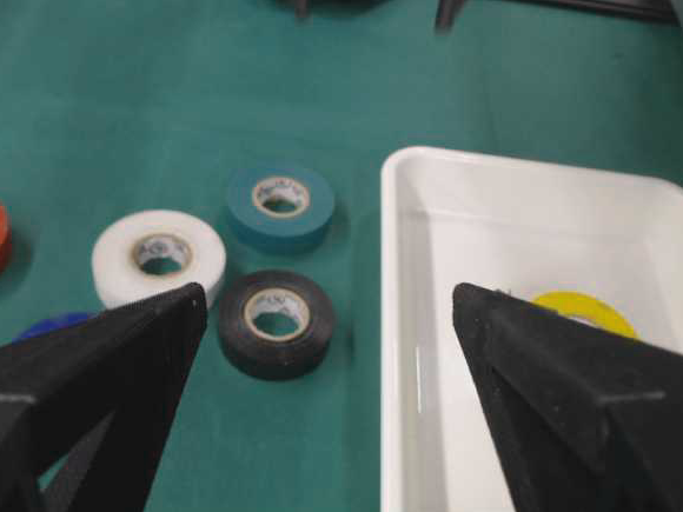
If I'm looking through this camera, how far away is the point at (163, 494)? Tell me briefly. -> Looks like 14.3 inches.
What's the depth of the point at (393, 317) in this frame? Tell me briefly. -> That's 16.0 inches.
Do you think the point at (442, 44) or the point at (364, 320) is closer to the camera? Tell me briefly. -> The nearer one is the point at (364, 320).
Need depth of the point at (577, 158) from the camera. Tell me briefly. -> It's 23.2 inches away.
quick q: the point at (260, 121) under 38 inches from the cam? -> yes
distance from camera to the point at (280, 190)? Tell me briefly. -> Looks like 19.5 inches.
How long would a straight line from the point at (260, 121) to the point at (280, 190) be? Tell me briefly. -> approx 3.3 inches
